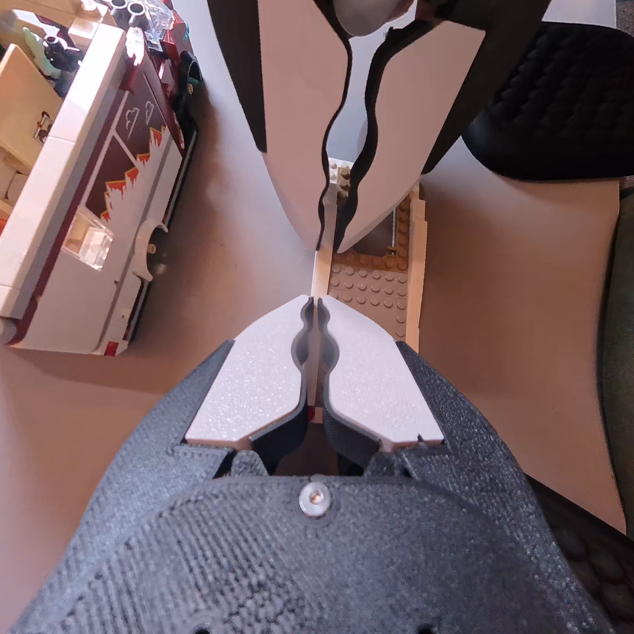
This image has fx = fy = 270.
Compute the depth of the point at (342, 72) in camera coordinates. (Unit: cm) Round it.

8 centimeters.

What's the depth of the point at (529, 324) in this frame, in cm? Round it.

17 centimeters.

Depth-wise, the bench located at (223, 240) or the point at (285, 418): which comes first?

The point at (285, 418).

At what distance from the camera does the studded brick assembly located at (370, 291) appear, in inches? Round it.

6 inches.

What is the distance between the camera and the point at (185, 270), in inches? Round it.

6 inches.

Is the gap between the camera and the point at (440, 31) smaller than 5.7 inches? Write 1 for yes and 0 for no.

1

